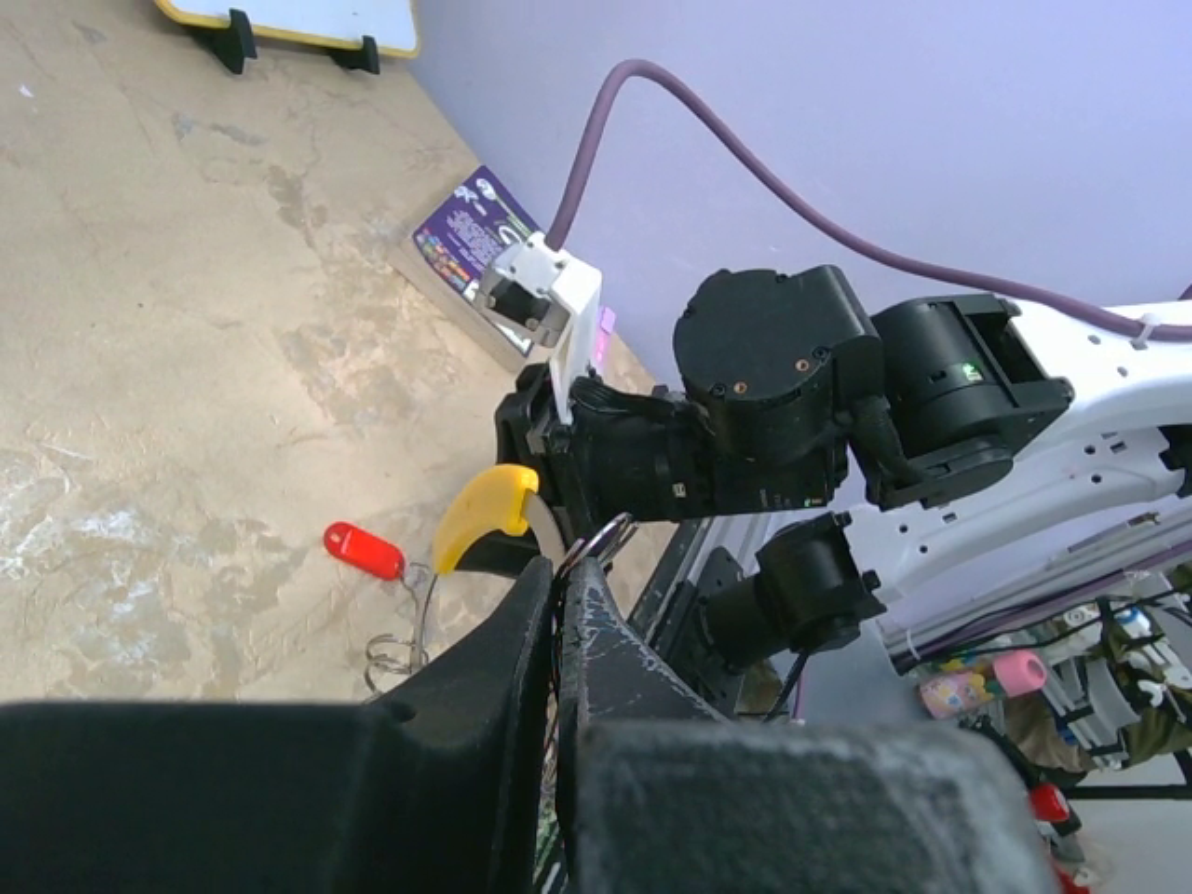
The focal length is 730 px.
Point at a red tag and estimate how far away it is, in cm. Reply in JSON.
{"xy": [345, 541], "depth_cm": 38.7}
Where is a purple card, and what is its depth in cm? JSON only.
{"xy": [481, 218], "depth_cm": 64.2}
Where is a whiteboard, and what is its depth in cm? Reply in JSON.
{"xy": [395, 27], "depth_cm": 67.9}
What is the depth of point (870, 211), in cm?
68.8
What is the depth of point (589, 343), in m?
0.33
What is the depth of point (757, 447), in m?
0.27
